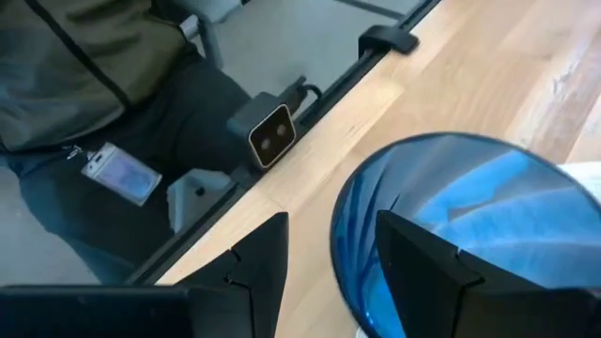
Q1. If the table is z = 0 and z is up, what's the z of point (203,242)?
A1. About 0.0 centimeters

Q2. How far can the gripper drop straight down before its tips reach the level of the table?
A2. About 11.1 centimeters

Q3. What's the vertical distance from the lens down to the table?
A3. About 21.2 centimeters

